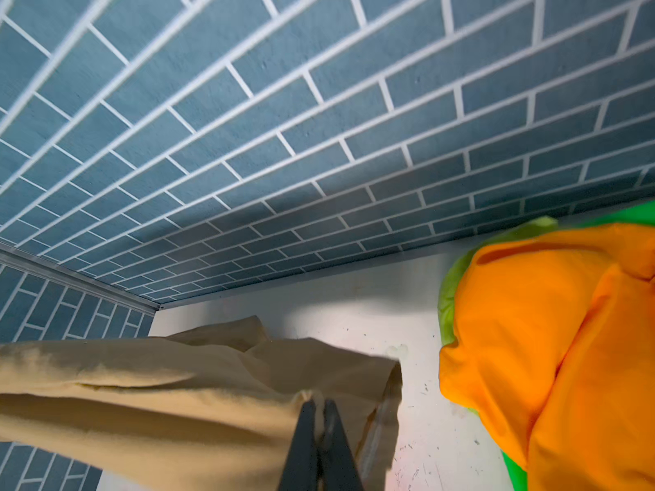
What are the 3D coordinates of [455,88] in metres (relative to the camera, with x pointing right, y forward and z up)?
(0.122, 0.276, 0.142)

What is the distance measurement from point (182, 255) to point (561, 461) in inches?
24.99

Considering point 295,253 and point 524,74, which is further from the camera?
point 295,253

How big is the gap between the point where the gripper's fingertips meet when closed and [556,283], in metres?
0.26

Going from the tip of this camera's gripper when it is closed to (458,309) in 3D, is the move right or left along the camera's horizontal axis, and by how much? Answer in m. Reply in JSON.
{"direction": "right", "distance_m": 0.136}

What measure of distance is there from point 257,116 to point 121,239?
42.5cm

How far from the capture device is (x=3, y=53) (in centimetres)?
26.5

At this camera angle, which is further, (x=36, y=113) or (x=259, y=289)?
(x=259, y=289)

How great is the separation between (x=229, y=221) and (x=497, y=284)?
0.40 metres

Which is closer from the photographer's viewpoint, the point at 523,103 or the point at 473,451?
the point at 523,103

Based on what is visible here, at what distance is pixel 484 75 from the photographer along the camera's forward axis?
263 millimetres

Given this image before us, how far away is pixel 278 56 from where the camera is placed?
26.5cm

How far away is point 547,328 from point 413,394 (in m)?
0.21

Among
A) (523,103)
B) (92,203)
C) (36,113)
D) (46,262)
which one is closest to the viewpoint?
(523,103)

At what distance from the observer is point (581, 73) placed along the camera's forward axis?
255 mm

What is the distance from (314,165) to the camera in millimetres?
373

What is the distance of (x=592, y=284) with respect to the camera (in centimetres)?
24.8

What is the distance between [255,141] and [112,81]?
0.15 m

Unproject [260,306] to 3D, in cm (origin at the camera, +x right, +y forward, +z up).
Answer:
(-15.4, 62.1, -13.1)

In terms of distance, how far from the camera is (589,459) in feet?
0.75

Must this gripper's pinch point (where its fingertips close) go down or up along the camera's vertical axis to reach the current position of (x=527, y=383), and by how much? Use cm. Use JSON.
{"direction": "down", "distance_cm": 6.0}

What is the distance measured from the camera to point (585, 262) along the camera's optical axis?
25.3 centimetres

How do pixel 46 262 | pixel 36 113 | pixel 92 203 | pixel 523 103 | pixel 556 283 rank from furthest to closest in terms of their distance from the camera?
pixel 46 262 → pixel 92 203 → pixel 36 113 → pixel 523 103 → pixel 556 283

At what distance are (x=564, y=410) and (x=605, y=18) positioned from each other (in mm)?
295

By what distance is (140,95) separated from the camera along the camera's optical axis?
297 millimetres

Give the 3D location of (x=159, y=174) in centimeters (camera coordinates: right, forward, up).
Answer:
(-24.4, 39.1, 9.6)

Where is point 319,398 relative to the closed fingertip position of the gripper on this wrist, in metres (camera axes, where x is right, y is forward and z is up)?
(0.002, -0.001, 0.005)
